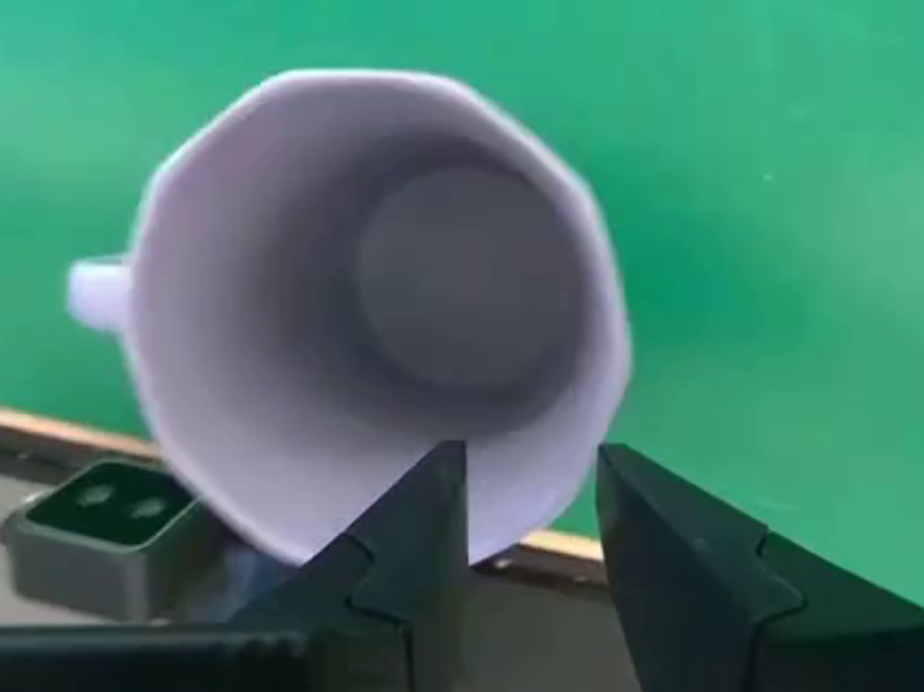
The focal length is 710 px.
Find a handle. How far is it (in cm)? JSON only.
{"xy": [100, 293], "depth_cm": 14.0}
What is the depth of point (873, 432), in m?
0.202
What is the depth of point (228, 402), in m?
0.138
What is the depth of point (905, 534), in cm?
20.8
